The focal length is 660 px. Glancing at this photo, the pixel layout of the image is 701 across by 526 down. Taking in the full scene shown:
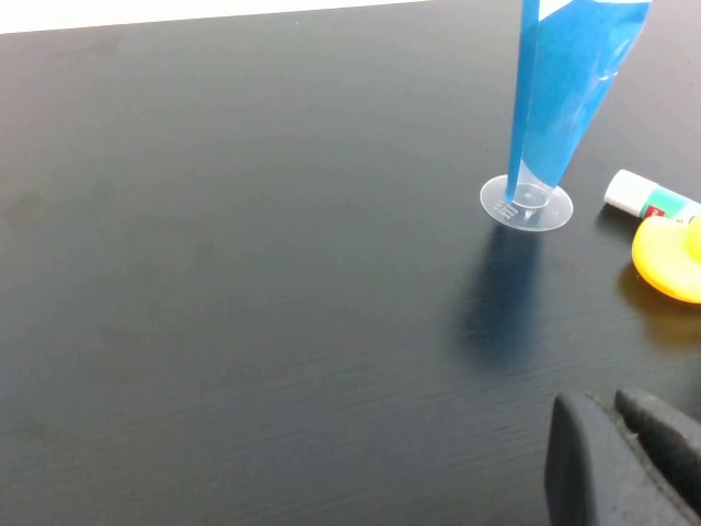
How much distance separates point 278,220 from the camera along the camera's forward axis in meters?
0.359

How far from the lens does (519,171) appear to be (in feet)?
1.154

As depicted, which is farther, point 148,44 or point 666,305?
point 148,44

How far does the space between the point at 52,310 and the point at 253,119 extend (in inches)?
7.59

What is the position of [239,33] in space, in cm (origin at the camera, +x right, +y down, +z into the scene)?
(-9.2, -19.2, 54.2)

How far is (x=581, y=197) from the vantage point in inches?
15.23

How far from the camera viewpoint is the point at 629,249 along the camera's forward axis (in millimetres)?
353

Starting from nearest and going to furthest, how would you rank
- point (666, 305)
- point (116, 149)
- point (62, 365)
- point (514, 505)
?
point (514, 505), point (62, 365), point (666, 305), point (116, 149)

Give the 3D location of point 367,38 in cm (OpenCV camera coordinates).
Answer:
(1.2, -18.8, 54.4)

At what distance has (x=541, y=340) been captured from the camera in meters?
0.302

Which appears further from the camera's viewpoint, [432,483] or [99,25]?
[99,25]

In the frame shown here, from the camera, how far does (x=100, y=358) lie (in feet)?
0.931

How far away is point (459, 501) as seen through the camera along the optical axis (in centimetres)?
24.0

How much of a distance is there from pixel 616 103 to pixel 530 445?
12.11 inches

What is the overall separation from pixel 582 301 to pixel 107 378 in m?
0.218

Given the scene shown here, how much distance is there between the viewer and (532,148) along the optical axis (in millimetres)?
337

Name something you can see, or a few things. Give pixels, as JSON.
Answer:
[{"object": "tall blue glass", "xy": [559, 89]}]

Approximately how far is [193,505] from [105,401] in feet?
0.201
